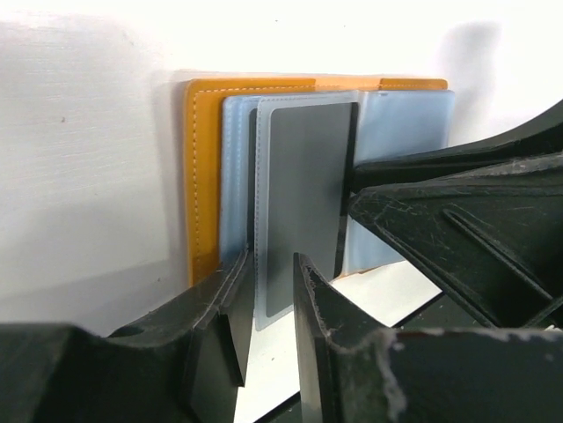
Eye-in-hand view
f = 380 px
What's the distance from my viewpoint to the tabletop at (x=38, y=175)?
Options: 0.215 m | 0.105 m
0.105 m
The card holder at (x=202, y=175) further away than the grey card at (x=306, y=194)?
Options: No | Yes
No
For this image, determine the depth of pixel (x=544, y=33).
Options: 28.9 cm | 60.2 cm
28.9 cm
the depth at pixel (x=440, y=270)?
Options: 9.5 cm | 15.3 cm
15.3 cm
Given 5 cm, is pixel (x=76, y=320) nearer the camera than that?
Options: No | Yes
No
